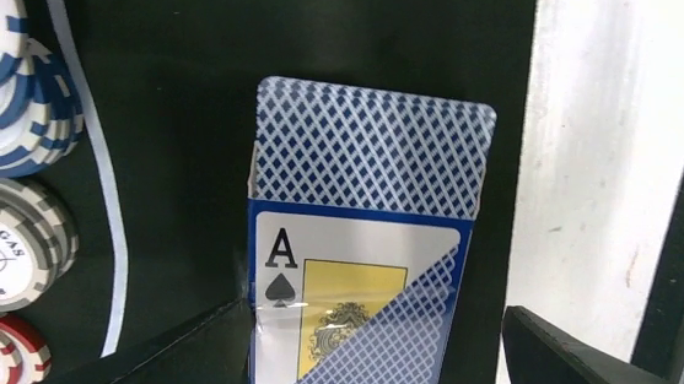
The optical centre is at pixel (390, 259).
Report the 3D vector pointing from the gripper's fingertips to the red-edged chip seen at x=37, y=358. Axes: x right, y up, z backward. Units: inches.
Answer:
(-4.8, -0.7, -0.8)
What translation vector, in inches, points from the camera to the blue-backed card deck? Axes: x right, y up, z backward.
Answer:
(-0.3, 0.9, -5.3)
